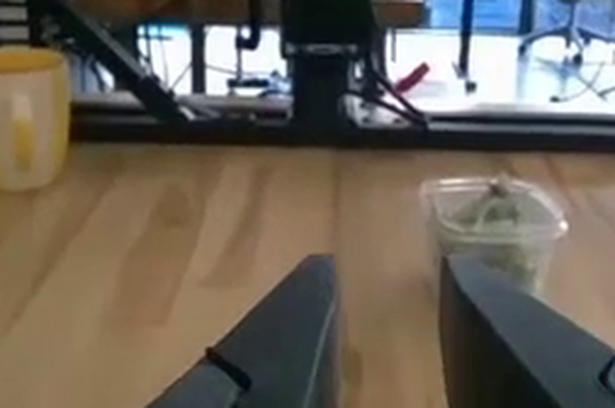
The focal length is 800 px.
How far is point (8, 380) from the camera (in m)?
0.402
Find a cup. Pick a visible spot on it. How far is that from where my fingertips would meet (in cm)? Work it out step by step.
Where the fingertips would meet: at (408, 298), depth ≈ 10.9 cm
Cup: at (8, 81), depth ≈ 59.3 cm
Forward = object depth - fingertip depth = 59.3 - 10.9 = 48.4 cm
Right of the fingertips ≈ -25.2 cm
Down from the fingertips ≈ -8.0 cm
Straight-line distance = √(forward² + right² + down²) = √(48.4² + (-25.2)² + (-8.0)²) = 55.2 cm
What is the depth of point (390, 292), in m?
0.500
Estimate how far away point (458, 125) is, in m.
0.787
